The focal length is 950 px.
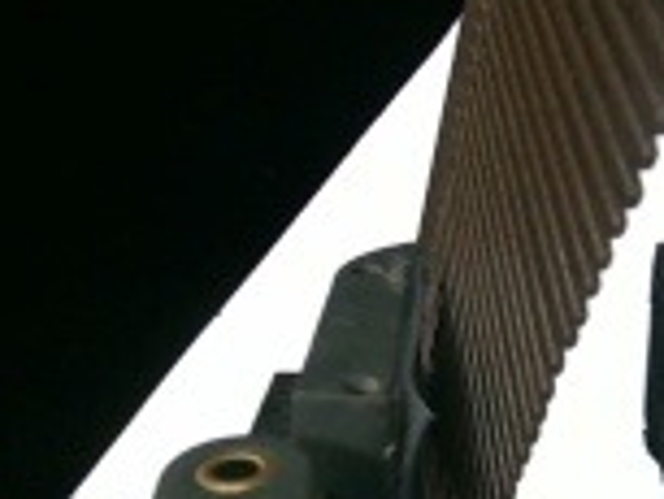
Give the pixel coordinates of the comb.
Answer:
(562, 154)

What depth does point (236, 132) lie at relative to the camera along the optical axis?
1232 mm

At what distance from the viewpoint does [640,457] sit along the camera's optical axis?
1.072 ft

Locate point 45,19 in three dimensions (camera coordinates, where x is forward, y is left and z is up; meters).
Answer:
(1.077, 0.305, 0.250)

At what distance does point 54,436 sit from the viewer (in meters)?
1.19

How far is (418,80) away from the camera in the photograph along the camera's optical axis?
1.901 ft

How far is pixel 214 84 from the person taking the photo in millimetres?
1202

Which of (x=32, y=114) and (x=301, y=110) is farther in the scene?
(x=301, y=110)

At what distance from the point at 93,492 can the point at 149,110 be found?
0.71m

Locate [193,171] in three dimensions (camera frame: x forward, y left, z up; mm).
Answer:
(1210, 167, 97)

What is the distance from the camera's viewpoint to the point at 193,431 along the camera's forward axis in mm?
505

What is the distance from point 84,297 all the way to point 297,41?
0.42 metres

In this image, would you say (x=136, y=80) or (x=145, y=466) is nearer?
(x=145, y=466)

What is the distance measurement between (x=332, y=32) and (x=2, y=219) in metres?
0.48

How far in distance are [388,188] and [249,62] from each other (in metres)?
0.73

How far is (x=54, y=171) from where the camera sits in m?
1.12

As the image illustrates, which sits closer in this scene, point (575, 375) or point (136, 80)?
point (575, 375)

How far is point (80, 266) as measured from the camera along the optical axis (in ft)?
3.81
